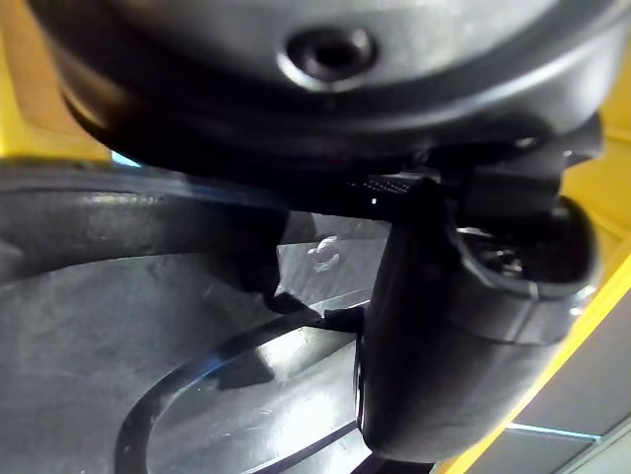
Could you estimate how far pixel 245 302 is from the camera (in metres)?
0.11

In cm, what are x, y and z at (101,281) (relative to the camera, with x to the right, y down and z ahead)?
(-5.2, 0.7, 6.7)

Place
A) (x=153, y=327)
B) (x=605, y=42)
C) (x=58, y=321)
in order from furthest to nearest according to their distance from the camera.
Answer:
(x=153, y=327) > (x=58, y=321) > (x=605, y=42)

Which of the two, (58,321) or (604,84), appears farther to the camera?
(58,321)

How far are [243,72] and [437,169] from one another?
3.4cm

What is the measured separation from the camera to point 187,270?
8.2cm

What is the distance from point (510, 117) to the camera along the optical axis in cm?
4.7

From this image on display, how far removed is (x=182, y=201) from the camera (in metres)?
0.07

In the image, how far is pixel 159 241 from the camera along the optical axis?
6.8cm

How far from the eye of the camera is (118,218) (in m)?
0.06

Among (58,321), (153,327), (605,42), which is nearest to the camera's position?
(605,42)

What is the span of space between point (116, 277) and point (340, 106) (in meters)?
0.06

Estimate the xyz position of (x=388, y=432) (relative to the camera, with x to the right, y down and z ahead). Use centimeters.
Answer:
(1.3, 3.9, 6.3)

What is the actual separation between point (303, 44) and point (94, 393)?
11.1cm

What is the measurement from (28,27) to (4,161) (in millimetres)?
23

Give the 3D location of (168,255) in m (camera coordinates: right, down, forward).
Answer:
(-0.039, 0.001, 0.072)

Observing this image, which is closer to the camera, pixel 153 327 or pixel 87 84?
pixel 87 84

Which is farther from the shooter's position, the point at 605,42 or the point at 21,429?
the point at 21,429

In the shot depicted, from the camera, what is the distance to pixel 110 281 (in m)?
0.07

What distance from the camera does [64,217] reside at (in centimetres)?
5.6

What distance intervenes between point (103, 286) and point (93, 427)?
0.193 feet

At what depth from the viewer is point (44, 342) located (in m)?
0.07
